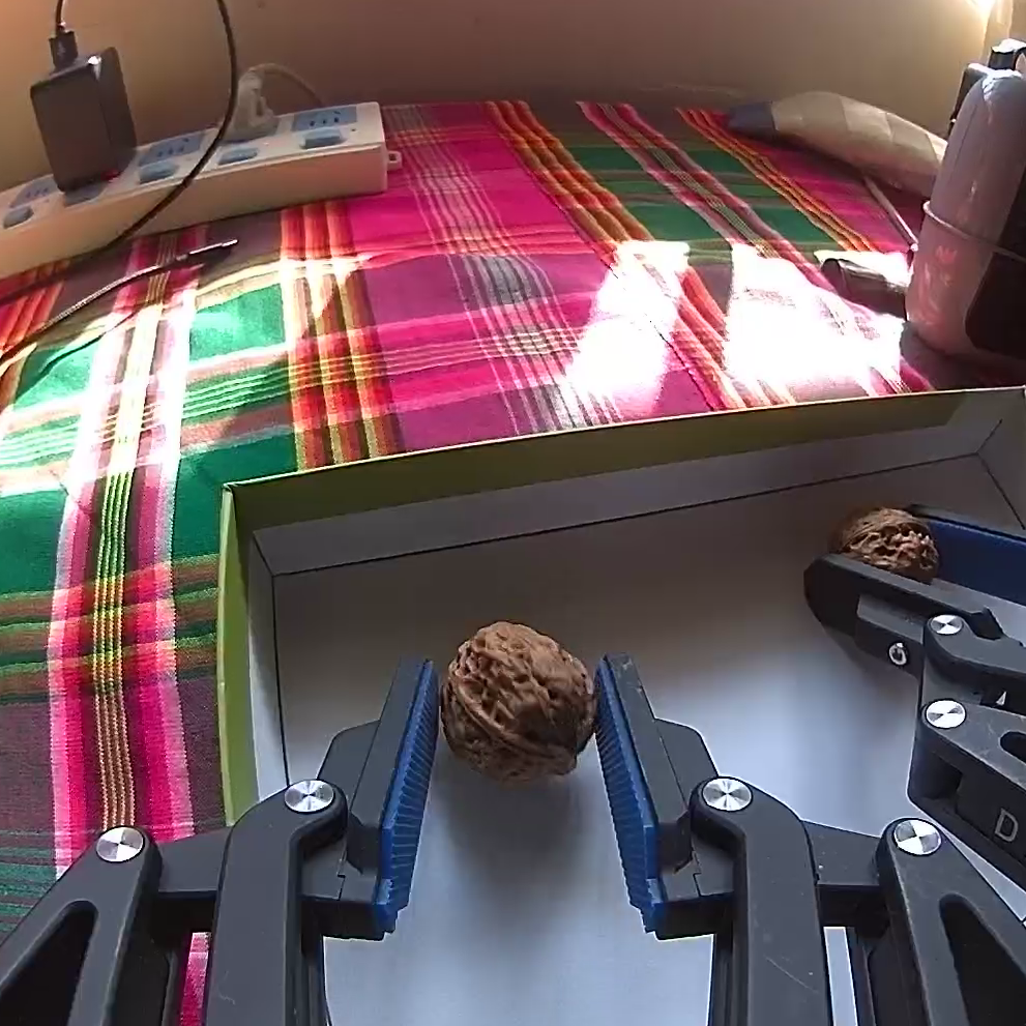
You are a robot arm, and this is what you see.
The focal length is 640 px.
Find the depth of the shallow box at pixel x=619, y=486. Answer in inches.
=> Roughly 6.0 inches.
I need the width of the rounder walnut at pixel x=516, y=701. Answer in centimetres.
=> Roughly 2.8 centimetres.
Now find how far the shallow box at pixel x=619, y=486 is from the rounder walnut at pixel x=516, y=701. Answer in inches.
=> Roughly 2.6 inches.
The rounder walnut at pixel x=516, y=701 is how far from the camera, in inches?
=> Roughly 4.1 inches.
